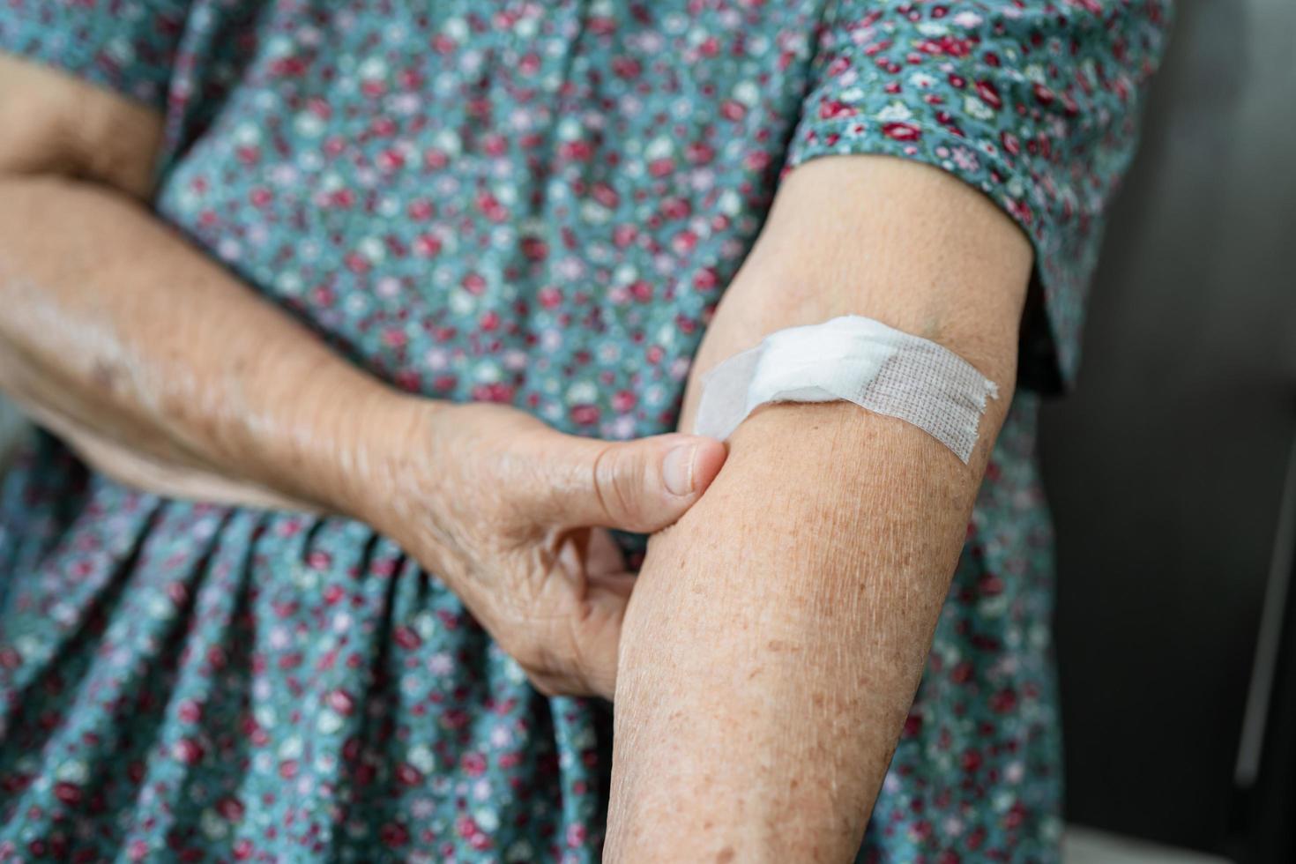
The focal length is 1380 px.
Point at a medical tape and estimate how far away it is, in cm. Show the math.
Location: (851, 377)
Opposite edges: (705, 375), (998, 390)
Apparent size = sqrt((998 - 705)^2 + (390 - 375)^2) = 293 px
True size: about 8.3 cm
Distance = focal length * true size / apparent size = 1380 * 8.3 / 293 = 39.1 cm
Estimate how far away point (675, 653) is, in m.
0.369
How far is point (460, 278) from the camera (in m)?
0.524
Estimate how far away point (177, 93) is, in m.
0.575
